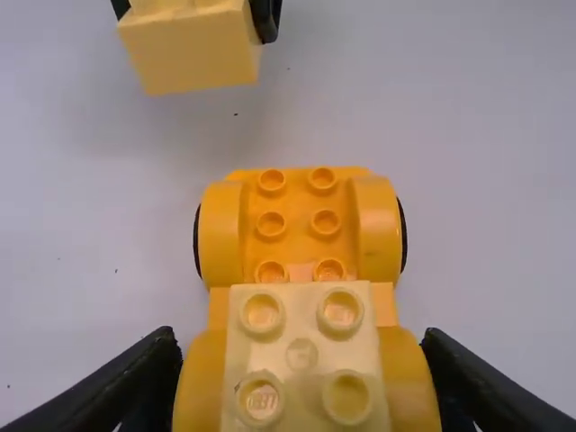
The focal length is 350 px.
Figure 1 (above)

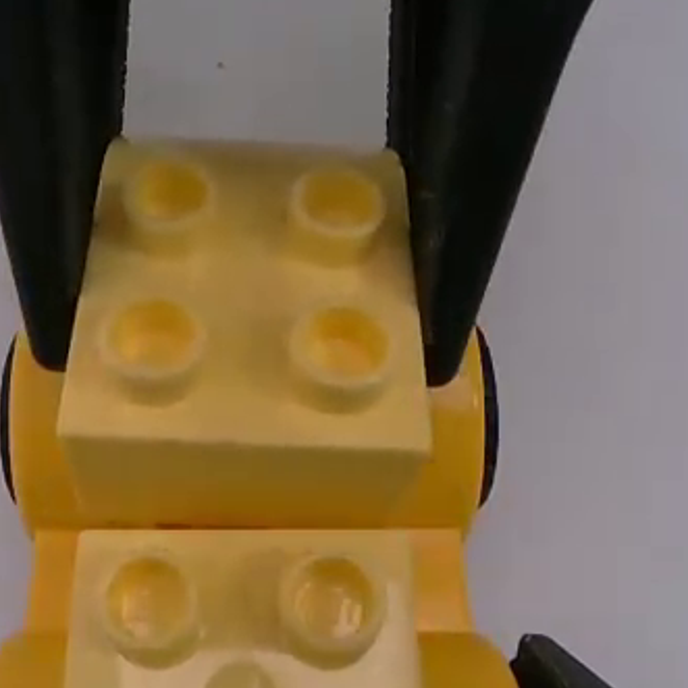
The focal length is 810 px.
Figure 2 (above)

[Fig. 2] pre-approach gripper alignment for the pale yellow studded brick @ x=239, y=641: Left by 0mm / up by 19mm
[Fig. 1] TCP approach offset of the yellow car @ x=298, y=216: 24mm
